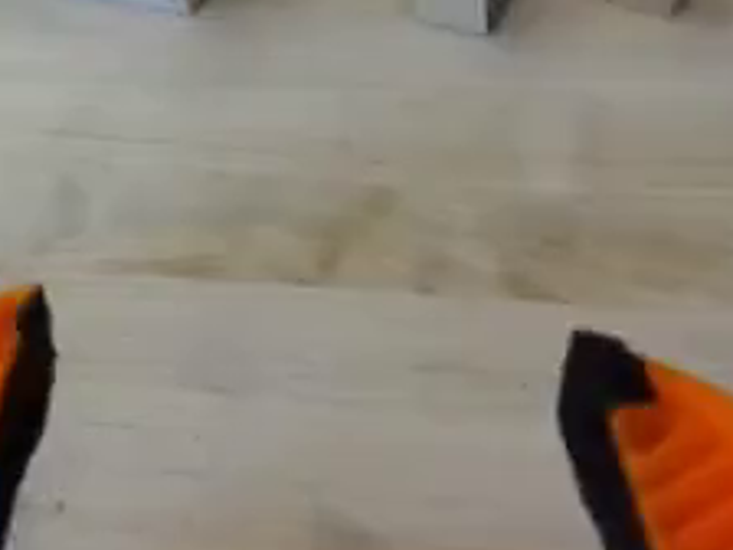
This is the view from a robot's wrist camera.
Are the camera and pixel <184, 112> separated by more than 63 cm?
=> no
Are the camera and pixel <541, 469> separated by more than 60 cm?
=> no
Are the camera and pixel <413, 44> separated by more than 80 cm?
=> no
Are the camera and pixel <593, 8> separated by more than 20 cm?
=> yes
Are the camera and pixel <148, 335> separated by more than 21 cm?
=> yes
Are the camera and pixel <60, 423> separated by more than 100 cm?
=> no
I'd like to know the distance between pixel <148, 335> and pixel <53, 4>. Reply in plain English.
=> ~17.8 cm
How far away from the viewer does pixel <53, 4> sit? Reply in plain English.
=> Approximately 53.0 cm.
